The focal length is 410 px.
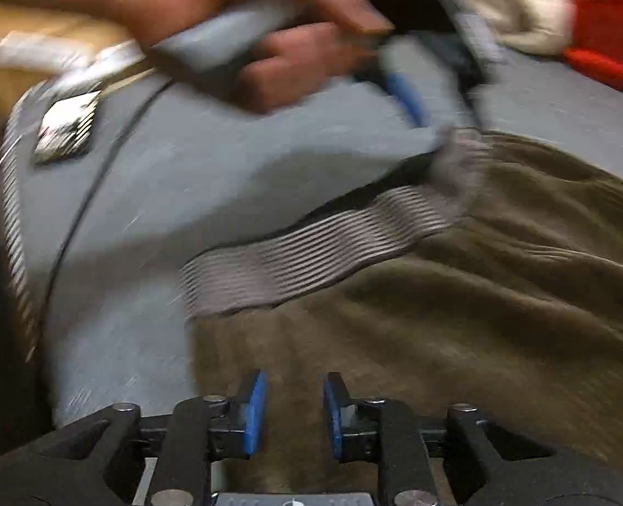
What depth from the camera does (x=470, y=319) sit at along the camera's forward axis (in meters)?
0.247

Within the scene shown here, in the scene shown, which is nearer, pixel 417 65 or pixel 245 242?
pixel 245 242

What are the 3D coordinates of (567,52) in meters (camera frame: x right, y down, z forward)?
(0.580, -0.464, 0.744)

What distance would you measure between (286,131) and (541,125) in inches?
13.71

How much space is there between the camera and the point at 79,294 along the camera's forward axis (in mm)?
298

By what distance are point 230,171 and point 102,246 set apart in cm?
14.7

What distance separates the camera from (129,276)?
310 millimetres

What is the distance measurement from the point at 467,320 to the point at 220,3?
22.5 centimetres

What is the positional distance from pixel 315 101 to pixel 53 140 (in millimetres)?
373

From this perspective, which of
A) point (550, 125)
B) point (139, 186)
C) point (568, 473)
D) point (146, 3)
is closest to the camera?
point (568, 473)

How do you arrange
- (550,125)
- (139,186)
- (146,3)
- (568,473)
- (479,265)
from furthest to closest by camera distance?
1. (550,125)
2. (139,186)
3. (479,265)
4. (146,3)
5. (568,473)

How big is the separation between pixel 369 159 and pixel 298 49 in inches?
9.44

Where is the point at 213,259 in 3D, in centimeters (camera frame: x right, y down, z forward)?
(-7.3, 0.4, 31.0)

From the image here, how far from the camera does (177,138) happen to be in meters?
0.479

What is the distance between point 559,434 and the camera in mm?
190

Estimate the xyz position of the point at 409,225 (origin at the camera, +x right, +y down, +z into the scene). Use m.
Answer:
(0.072, -0.021, 0.307)

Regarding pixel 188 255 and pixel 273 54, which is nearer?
pixel 273 54

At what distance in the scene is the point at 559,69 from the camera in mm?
741

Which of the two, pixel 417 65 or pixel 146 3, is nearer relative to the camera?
pixel 146 3

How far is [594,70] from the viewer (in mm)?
704

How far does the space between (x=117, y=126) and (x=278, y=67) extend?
0.439 m

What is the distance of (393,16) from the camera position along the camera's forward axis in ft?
0.726

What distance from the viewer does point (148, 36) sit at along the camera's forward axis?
0.164m
